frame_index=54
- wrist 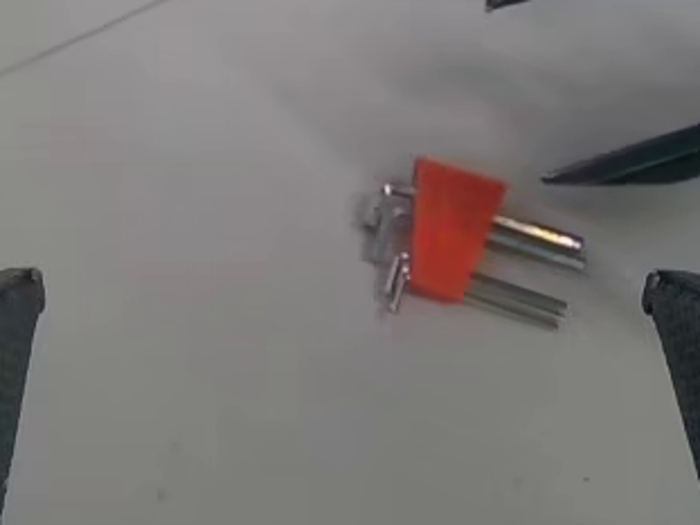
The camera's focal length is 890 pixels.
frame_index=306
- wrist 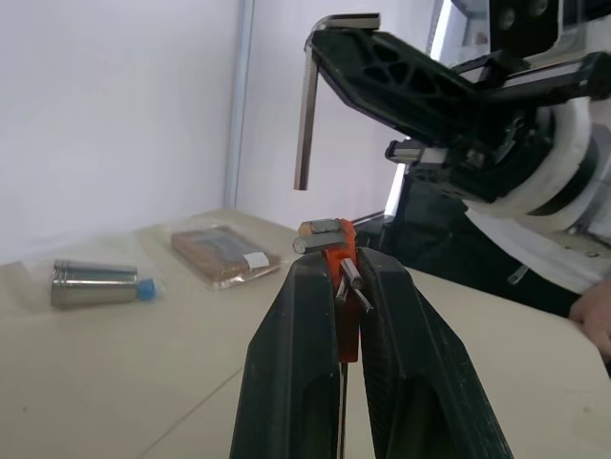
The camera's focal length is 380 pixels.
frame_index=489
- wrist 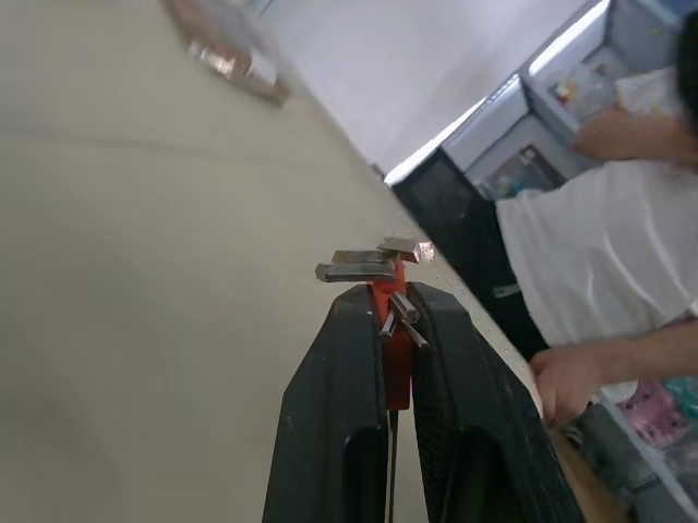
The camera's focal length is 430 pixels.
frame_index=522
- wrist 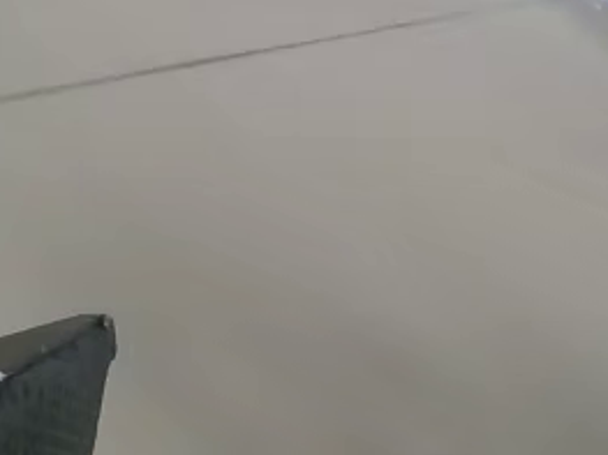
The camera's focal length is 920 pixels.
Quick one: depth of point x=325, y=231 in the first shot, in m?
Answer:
0.268 metres
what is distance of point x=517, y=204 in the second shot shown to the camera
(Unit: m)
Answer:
0.162 metres
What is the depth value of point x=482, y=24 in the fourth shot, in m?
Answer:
0.523 metres
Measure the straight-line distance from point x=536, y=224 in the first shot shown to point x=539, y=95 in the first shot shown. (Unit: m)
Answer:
0.061 metres
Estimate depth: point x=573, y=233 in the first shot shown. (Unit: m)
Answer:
0.284 metres
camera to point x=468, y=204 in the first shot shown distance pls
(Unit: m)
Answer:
0.278 metres
